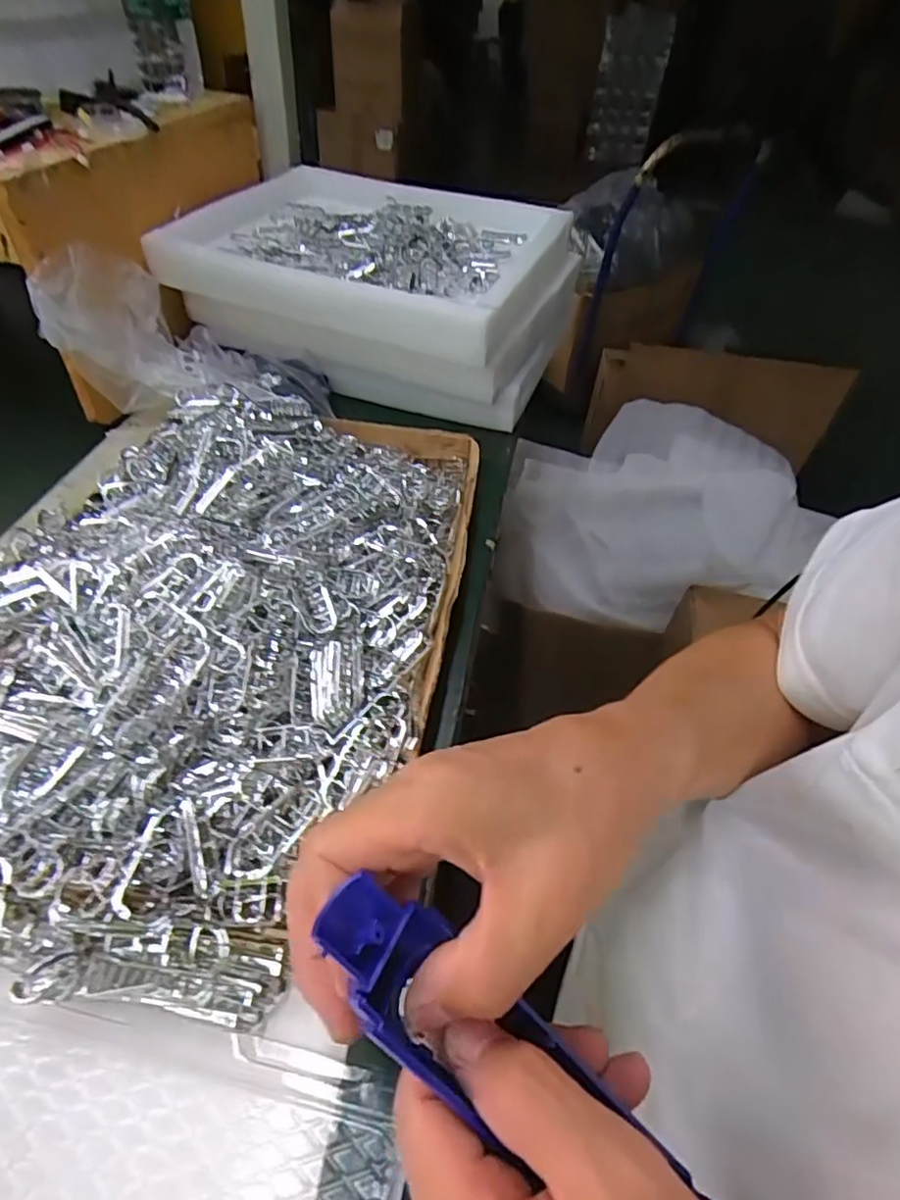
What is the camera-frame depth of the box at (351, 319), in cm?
67.4
